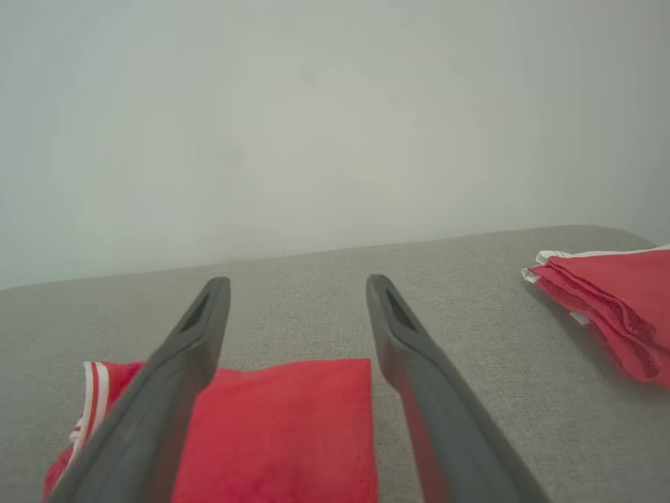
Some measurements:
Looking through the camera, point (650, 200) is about sixty centimetres away.
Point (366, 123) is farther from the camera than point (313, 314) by twenty-two centimetres.
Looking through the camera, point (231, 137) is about fifty-seven centimetres away.
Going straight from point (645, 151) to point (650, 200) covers nine centimetres.
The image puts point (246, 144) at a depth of fifty-eight centimetres.
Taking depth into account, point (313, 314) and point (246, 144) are thirty-six centimetres apart.
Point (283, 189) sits sixty-one centimetres from the camera.
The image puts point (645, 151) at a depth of fifty-seven centimetres.
